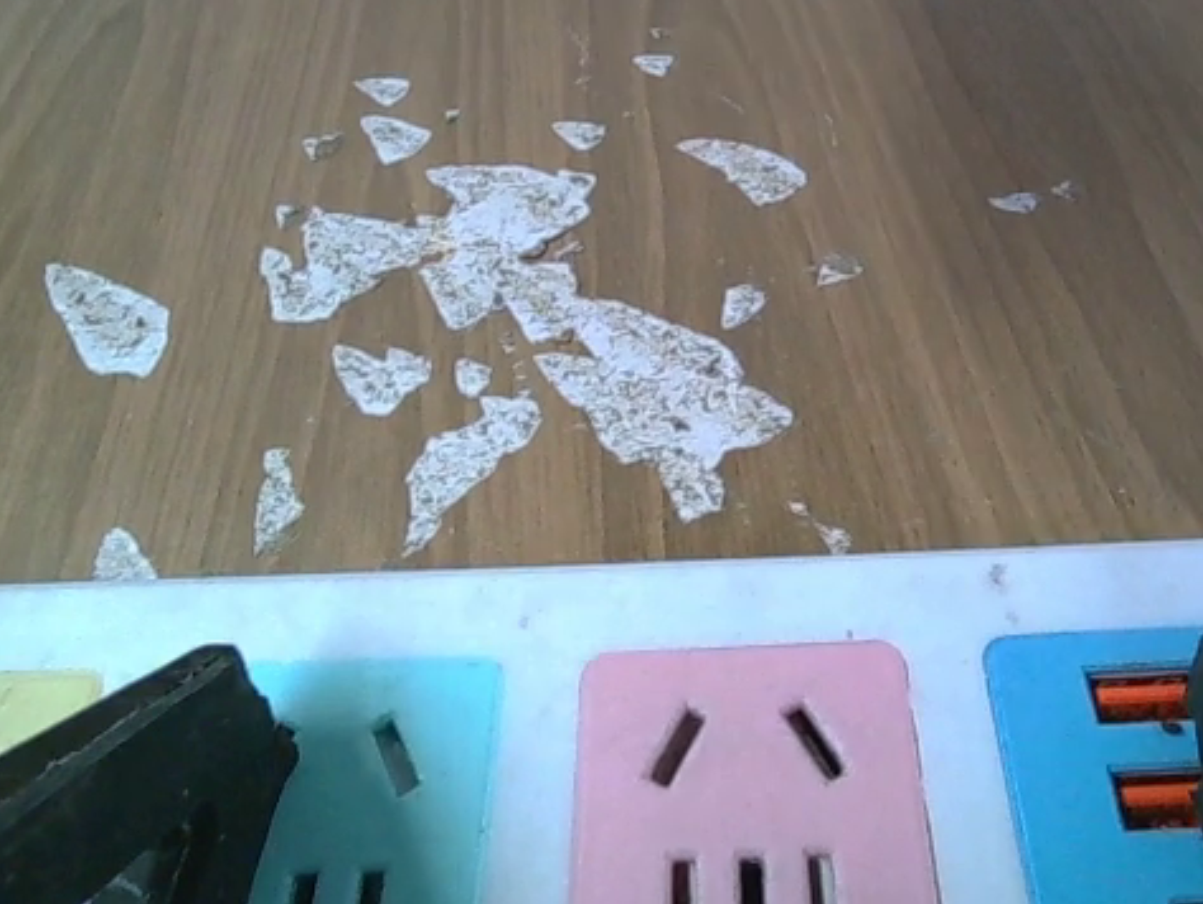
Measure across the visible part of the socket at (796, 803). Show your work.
Real size ≈ 3.3 cm
Opposite edges: (577, 803), (925, 803)
Size in the image = 925 − 577 = 348 px
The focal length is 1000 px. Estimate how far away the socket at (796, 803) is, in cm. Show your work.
Depth = focal length × real size / size in the image = 1000 × 3.3 / 348 = 9.5 cm
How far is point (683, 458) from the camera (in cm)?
15.5
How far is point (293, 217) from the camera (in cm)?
18.9
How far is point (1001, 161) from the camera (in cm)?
19.6
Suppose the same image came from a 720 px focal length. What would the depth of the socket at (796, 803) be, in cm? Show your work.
Depth = focal length × real size / size in the image = 720 × 3.3 / 348 = 6.8 cm
